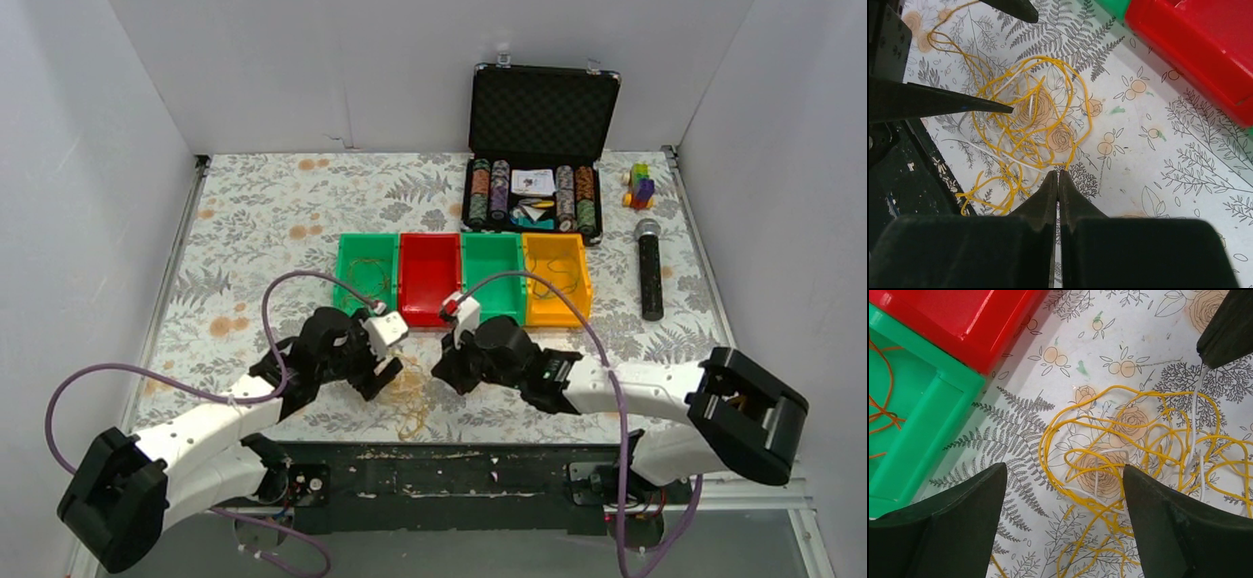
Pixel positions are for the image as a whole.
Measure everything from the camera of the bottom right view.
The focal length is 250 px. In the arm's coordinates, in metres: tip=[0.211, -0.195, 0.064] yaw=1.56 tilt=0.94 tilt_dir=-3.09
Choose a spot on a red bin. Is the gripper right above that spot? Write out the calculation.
Red bin: at (976, 315)
Going straight down, the gripper lands at: (1070, 467)
Error right in the image ≈ -0.056 m
Error up in the image ≈ 0.096 m
Image right, in the arm's axes = (cos(yaw), sin(yaw)) = (cos(1.56), sin(1.56)) = (0.011, 1.000)
Image up, in the arm's axes = (-sin(yaw), cos(yaw)) = (-1.000, 0.011)
Move = error right × image right + error up × image up = -0.056 × (0.011, 1.000) + 0.096 × (-1.000, 0.011) = (-0.097, -0.055) m
Target = tip + move = (0.211, -0.195) + (-0.097, -0.055) = (0.114, -0.250) m
Distance to move = √((-0.097)² + (-0.055)²) = 0.112 m
Lined up (within 0.02 m)? 0.112 ≥ 0.02, so no
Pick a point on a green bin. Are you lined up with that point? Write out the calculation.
Green bin: at (905, 431)
Going straight down, the gripper lands at: (1070, 467)
Error right in the image ≈ -0.104 m
Error up in the image ≈ 0.024 m
Image right, in the arm's axes = (cos(yaw), sin(yaw)) = (cos(1.56), sin(1.56)) = (0.011, 1.000)
Image up, in the arm's axes = (-sin(yaw), cos(yaw)) = (-1.000, 0.011)
Move = error right × image right + error up × image up = -0.104 × (0.011, 1.000) + 0.024 × (-1.000, 0.011) = (-0.025, -0.104) m
Target = tip + move = (0.211, -0.195) + (-0.025, -0.104) = (0.186, -0.299) m
Distance to move = √((-0.025)² + (-0.104)²) = 0.107 m
Lined up (within 0.02 m)? 0.107 ≥ 0.02, so no
